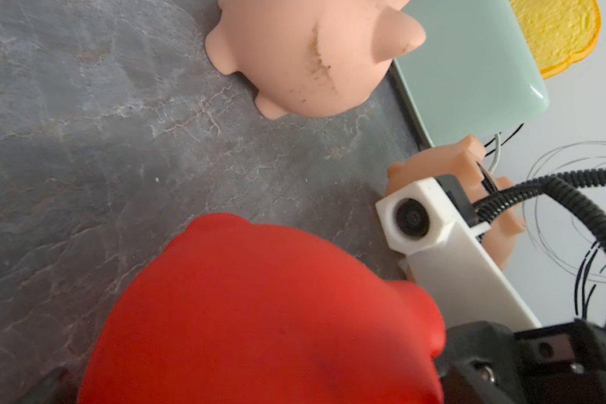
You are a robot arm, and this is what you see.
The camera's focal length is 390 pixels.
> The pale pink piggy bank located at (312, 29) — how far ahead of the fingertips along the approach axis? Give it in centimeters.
The gripper's remaining advance to be level with the pale pink piggy bank located at (312, 29) is 15.3 cm.
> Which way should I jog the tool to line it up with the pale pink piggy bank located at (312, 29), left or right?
The pale pink piggy bank located at (312, 29) is positioned to the gripper's right.
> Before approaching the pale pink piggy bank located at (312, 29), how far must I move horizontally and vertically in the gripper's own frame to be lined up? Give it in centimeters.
To line the gripper up with the pale pink piggy bank located at (312, 29) in its own frame, it should move 3.0 cm to the right and 4.9 cm up.
